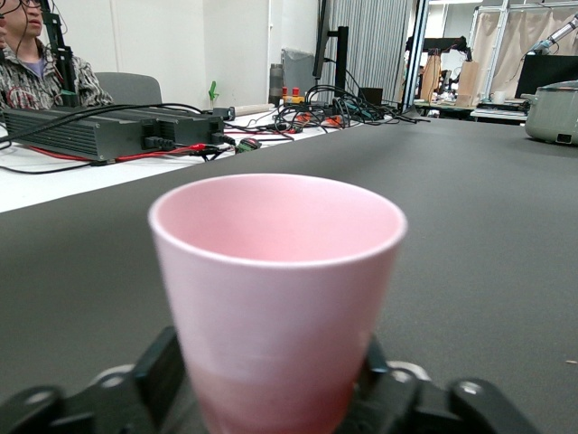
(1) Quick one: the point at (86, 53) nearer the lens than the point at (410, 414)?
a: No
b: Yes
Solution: a
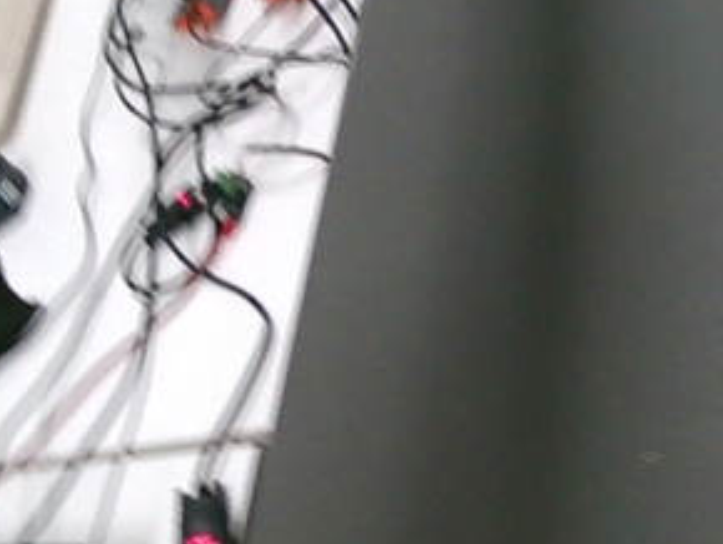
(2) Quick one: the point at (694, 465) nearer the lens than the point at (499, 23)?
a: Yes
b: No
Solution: a
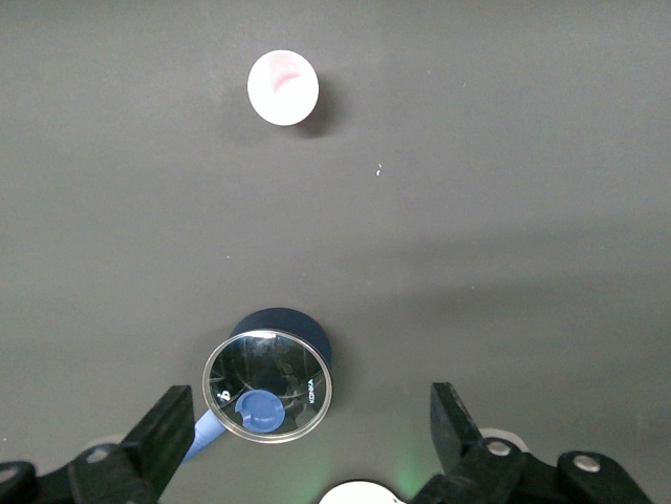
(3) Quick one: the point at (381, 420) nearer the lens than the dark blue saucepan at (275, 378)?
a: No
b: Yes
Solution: a
